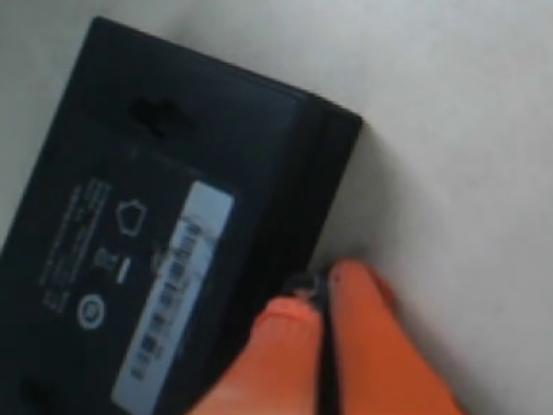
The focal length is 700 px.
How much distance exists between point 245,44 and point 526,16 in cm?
5.9

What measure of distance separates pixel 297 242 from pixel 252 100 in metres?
0.03

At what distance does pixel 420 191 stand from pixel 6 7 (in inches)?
4.90

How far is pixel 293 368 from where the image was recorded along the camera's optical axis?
0.285 ft

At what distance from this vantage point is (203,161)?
11.9 cm

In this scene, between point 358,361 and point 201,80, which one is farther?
point 201,80

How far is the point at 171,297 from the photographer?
0.12m

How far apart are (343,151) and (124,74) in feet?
0.14

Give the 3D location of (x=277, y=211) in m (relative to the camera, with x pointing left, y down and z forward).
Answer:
(0.000, 0.001, 0.115)

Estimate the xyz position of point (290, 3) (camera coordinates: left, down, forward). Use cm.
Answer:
(-0.3, -4.3, 14.3)

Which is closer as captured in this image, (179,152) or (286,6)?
(179,152)

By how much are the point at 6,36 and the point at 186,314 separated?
10.7 centimetres

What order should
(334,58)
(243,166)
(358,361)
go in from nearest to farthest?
(358,361) → (243,166) → (334,58)

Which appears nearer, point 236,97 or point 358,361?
point 358,361

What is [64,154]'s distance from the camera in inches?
5.31

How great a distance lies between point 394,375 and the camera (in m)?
0.09

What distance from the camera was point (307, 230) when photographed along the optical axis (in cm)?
12.6

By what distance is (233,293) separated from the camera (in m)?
0.11

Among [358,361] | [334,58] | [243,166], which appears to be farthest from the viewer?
[334,58]

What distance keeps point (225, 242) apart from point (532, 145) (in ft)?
0.18

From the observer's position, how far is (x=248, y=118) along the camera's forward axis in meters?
0.12

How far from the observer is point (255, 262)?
0.379ft

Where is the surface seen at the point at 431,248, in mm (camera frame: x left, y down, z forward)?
(-28, 7, 124)
